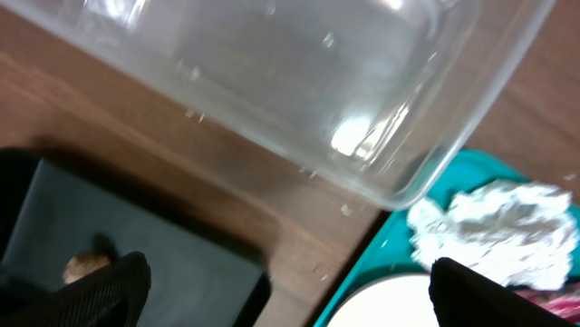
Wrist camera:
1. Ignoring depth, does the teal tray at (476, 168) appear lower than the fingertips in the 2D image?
no
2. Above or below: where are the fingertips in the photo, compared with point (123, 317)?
above
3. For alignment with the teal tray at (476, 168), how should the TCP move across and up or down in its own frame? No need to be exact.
175 mm to the right; 52 mm down
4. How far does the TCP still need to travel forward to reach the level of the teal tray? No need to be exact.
175 mm
